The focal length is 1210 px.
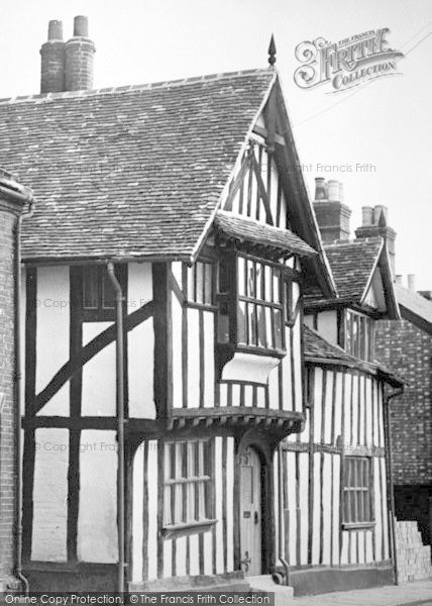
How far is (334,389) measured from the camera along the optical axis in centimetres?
2328

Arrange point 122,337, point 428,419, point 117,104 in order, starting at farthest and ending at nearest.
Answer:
point 428,419, point 117,104, point 122,337

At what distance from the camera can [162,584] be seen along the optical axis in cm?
1756

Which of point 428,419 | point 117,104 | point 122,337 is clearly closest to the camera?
point 122,337

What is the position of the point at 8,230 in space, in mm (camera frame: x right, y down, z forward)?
(-2854, -993, 16594)

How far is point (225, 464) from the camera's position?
757 inches

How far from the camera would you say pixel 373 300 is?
2589 cm

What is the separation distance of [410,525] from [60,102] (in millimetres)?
12561

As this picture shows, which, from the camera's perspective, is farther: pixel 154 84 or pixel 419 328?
pixel 419 328

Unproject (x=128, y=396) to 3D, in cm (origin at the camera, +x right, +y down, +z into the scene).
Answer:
(-126, 134, 1734)

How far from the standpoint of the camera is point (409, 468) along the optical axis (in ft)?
97.2

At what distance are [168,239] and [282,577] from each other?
686cm

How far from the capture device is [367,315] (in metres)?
25.7

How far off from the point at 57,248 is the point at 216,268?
259 centimetres

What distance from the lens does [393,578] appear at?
25.3m

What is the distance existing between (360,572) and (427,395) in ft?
23.8

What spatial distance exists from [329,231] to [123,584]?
13.4 meters

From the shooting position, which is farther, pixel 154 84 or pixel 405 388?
pixel 405 388

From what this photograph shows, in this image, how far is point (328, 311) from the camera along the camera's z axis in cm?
2448

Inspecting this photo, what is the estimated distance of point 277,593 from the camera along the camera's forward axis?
1981 centimetres

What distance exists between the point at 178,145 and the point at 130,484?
18.2ft

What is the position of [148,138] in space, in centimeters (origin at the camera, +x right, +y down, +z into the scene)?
(-110, -268, 1972)

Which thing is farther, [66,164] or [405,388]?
[405,388]
